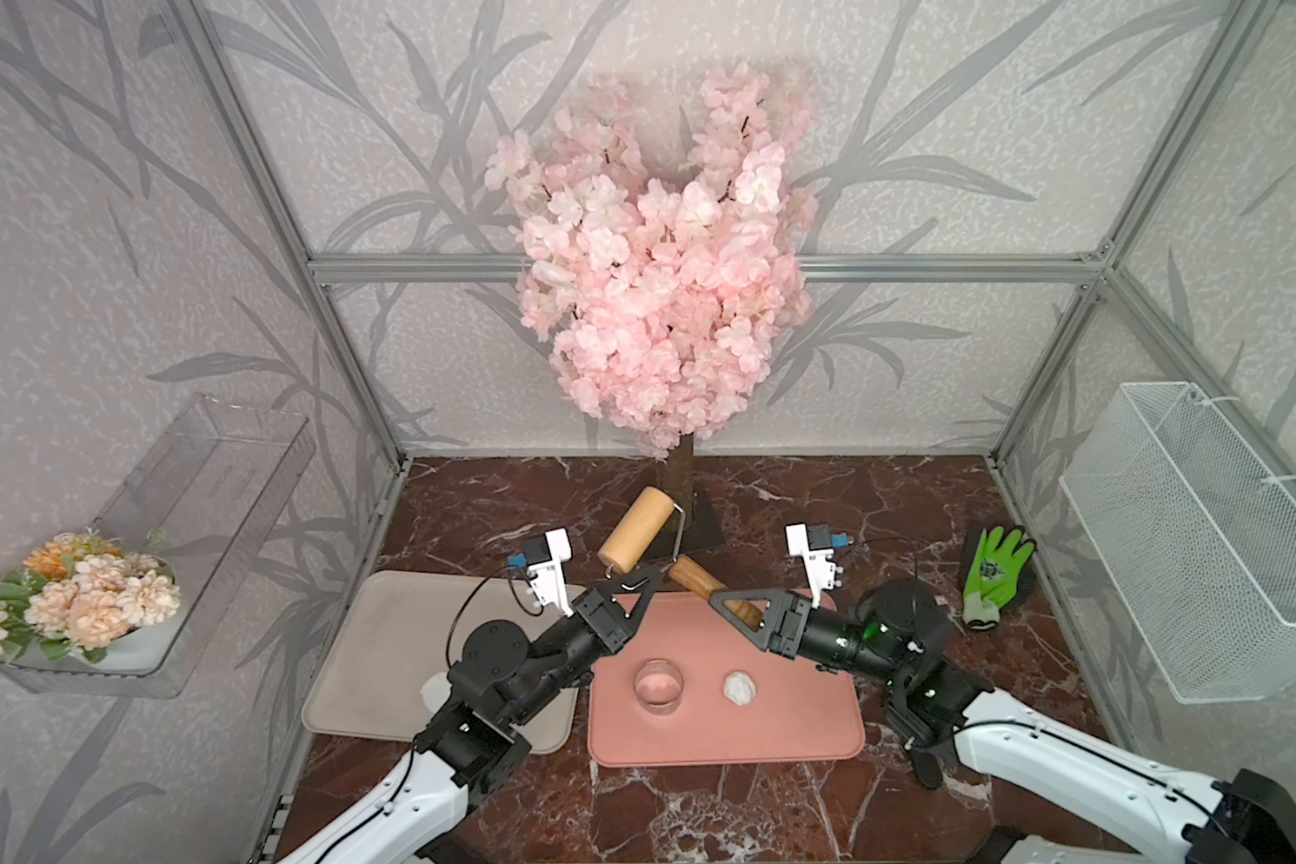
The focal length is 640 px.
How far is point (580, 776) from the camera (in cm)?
85.0
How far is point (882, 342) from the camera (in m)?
1.09
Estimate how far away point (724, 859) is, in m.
0.79
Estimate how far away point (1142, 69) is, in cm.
78.6
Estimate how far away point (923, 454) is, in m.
1.25
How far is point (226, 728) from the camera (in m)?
0.82
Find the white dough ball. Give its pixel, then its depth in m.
(739, 688), 0.899 m
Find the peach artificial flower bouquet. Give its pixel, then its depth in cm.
(83, 593), 50.5 cm
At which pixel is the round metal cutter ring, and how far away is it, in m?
(658, 682), 0.927 m
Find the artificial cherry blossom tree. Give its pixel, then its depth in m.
(661, 297), 0.644 m
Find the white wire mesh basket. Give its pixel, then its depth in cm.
(1235, 600), 62.5 cm
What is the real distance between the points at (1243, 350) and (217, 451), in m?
1.25
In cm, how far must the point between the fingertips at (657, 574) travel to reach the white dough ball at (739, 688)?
29.8
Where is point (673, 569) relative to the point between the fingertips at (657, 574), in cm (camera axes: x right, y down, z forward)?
1.7, -0.6, 0.1
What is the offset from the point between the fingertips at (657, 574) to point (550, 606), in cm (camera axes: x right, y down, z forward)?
-10.8, 2.8, -3.7
